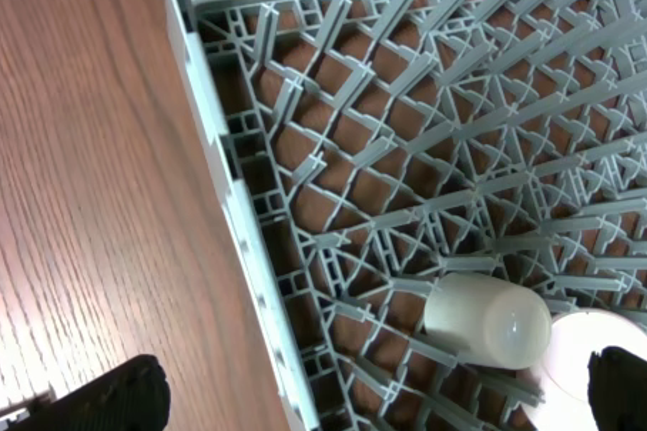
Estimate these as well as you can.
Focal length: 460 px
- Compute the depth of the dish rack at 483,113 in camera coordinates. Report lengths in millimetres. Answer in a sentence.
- It's about 445 mm away.
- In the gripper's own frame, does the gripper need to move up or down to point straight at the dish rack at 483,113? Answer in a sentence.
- It's down in the gripper's frame.
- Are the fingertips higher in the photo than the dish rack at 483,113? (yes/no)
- No.
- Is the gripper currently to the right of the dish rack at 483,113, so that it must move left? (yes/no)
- No.
